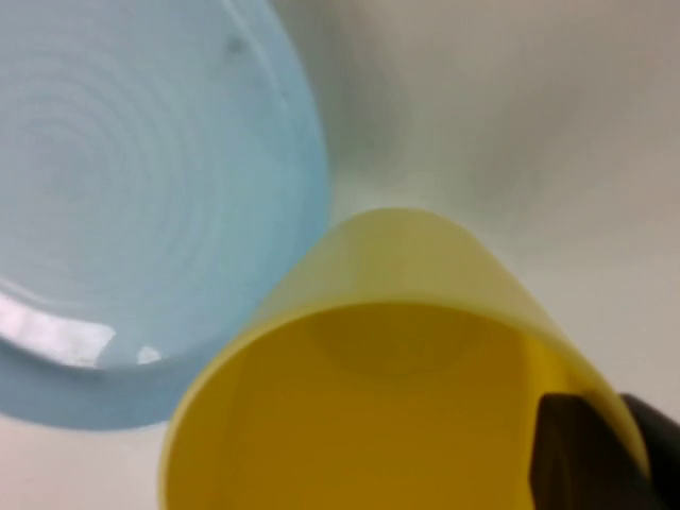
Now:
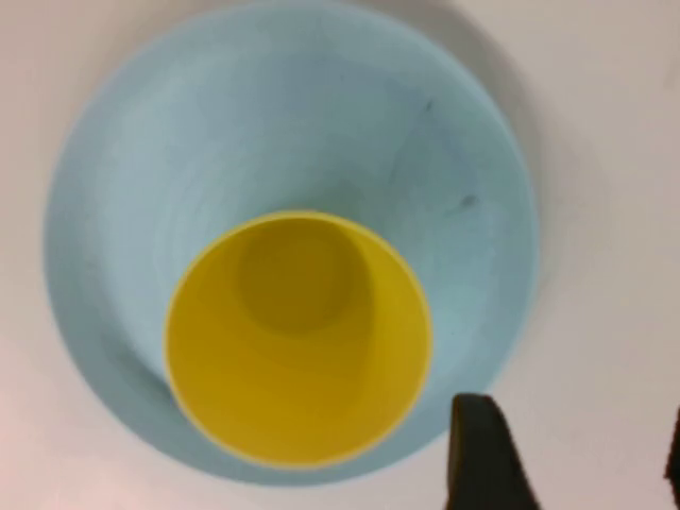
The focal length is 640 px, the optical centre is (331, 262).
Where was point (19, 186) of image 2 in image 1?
out of view
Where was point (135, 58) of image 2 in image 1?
out of view
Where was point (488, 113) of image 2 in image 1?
out of view
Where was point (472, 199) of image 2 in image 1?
[250, 64]
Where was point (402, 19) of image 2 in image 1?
out of view
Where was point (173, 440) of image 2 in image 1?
[24, 399]
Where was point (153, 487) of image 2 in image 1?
[35, 447]
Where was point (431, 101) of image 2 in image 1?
out of view
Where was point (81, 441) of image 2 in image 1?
out of view
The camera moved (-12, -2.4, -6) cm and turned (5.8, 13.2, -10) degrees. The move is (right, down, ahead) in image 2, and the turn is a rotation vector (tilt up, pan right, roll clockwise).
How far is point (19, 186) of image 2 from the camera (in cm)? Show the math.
Same point in image 1: out of view, so can't triangulate
Estimated depth ≈ 25.3 cm
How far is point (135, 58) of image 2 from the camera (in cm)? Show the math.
Same point in image 1: out of view, so can't triangulate
Estimated depth ≈ 23.7 cm
